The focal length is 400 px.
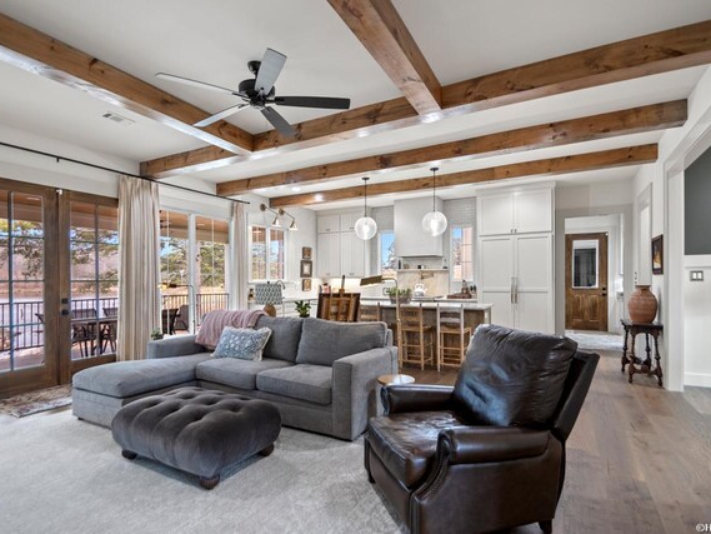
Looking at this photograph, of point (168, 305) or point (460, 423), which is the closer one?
point (460, 423)

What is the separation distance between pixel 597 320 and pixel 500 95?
755 centimetres

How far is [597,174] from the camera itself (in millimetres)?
6166

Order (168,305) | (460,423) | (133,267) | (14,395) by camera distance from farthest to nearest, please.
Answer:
(168,305) → (133,267) → (14,395) → (460,423)

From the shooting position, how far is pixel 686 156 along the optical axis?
13.3 feet

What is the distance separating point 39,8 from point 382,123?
250 centimetres

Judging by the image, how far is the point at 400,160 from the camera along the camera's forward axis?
5.02 metres

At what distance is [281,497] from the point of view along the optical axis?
225 cm

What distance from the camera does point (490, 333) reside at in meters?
2.51

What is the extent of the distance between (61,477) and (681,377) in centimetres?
566

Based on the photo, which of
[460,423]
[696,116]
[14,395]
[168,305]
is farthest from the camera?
[168,305]

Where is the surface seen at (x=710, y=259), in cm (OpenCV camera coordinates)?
(392, -8, 452)

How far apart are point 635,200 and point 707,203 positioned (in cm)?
188

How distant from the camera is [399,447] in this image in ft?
6.41

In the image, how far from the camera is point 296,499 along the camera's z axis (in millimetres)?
2224

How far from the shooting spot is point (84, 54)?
2.78 metres

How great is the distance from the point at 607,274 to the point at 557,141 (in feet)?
19.6

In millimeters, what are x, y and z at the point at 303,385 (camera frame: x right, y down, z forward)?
(-412, 926, 3101)

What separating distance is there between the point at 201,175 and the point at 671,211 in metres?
6.14

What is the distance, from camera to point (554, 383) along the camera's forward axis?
2005mm

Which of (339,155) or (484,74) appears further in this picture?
(339,155)

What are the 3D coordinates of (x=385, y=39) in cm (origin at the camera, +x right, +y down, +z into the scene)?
(17, -131, 229)
